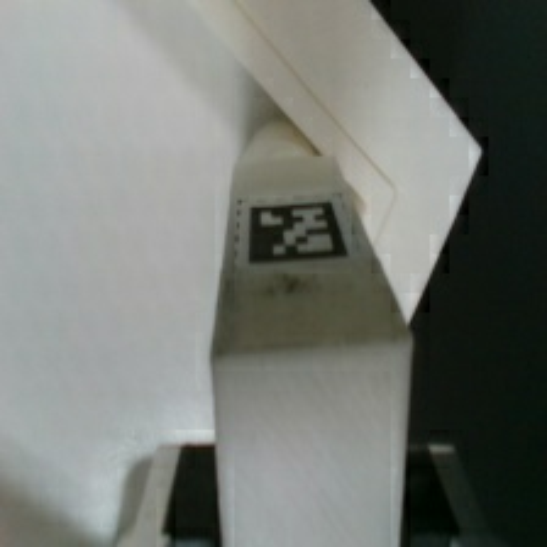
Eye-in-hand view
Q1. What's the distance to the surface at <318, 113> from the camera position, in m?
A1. 0.114 m

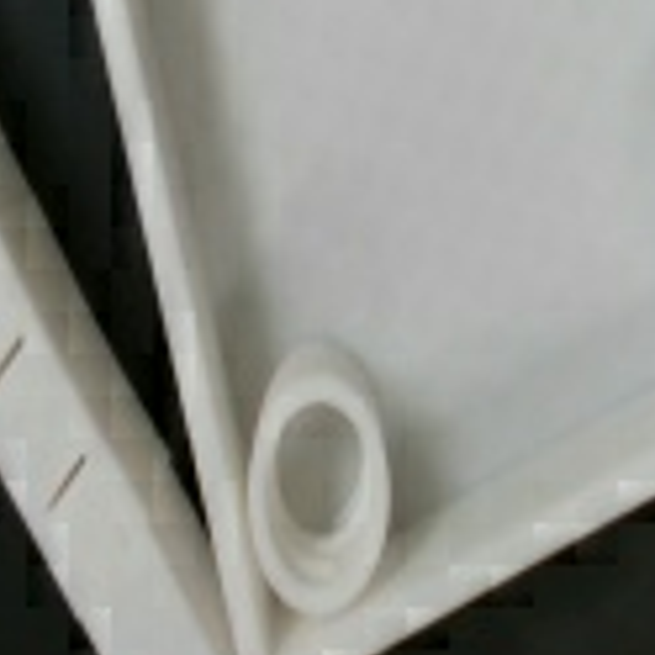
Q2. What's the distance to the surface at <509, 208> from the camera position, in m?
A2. 0.211 m

